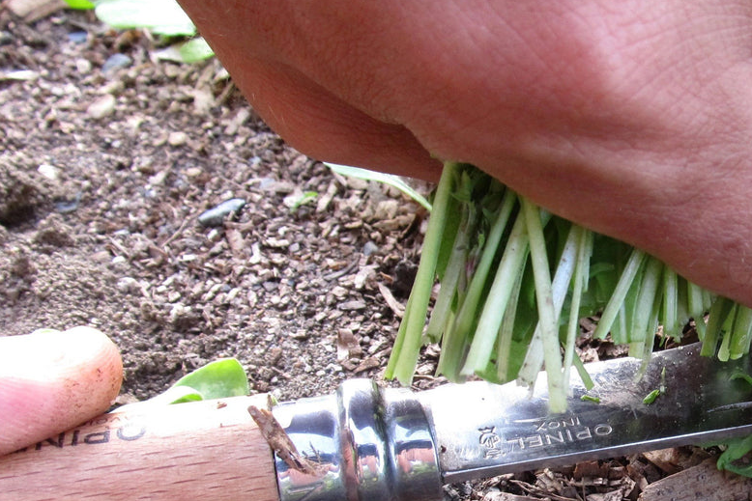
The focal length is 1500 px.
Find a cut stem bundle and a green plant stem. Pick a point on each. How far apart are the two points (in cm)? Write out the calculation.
Cut stem bundle: at (542, 293), depth ~ 24.0 cm
Green plant stem: at (421, 282), depth ~ 24.5 cm
Offset in the image plane ~ 1.9 cm
Depth offset = 24.5 - 24.0 = 0.5 cm
Straight-line distance = sqrt(offset in the image plane**2 + depth offset**2) = sqrt(1.9**2 + 0.5**2) = 2.0 cm
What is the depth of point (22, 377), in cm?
23.7
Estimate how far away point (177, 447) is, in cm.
23.9
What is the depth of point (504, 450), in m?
0.250
